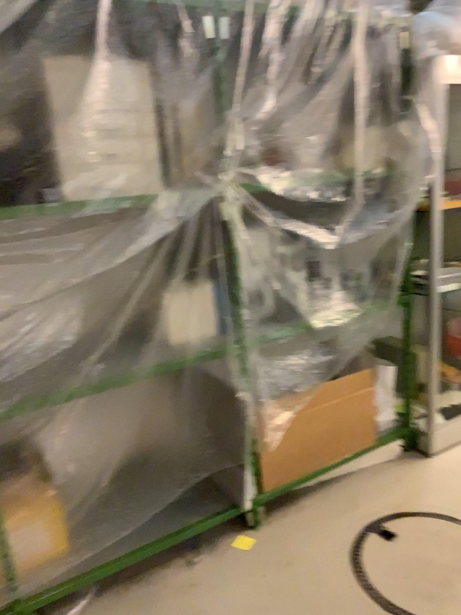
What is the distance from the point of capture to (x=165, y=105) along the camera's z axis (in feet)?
6.12

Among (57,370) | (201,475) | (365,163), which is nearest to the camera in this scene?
(57,370)

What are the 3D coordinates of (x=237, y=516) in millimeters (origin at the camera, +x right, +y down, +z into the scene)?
(38, 995, 2352)

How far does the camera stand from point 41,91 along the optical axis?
5.05ft

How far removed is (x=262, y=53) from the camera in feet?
6.13

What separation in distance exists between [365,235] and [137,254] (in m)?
0.99

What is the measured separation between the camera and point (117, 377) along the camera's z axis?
72.0 inches

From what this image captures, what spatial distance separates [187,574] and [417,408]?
4.89 feet

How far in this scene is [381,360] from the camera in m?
2.74

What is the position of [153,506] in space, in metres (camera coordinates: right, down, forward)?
(-0.30, 0.81, 2.00)

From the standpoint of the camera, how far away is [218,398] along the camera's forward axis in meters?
2.12

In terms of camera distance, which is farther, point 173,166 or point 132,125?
point 173,166

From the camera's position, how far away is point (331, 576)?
2.01 metres

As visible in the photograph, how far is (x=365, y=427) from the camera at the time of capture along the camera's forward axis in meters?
2.57

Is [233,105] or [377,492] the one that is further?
[377,492]

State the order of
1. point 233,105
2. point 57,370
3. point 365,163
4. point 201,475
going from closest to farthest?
point 57,370, point 233,105, point 201,475, point 365,163

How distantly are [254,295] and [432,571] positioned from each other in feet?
4.22

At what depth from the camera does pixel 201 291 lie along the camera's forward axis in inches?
82.3

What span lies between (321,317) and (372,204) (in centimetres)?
56

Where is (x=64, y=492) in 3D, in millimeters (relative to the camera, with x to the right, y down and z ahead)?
(-565, 658, 1750)

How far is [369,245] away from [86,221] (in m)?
1.21

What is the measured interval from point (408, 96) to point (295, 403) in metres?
1.48

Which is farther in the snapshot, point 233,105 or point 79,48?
point 233,105
